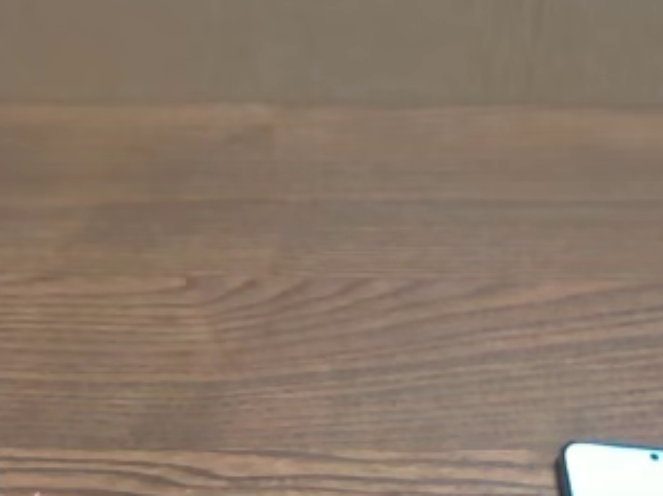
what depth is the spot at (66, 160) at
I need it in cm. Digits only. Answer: 52.6
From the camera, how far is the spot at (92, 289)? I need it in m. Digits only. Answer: 0.397
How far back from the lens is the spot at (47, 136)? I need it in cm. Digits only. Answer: 56.2
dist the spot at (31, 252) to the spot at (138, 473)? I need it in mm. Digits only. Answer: 189
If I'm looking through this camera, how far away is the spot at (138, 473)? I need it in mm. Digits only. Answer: 296
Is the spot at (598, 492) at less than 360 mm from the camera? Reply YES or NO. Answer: YES
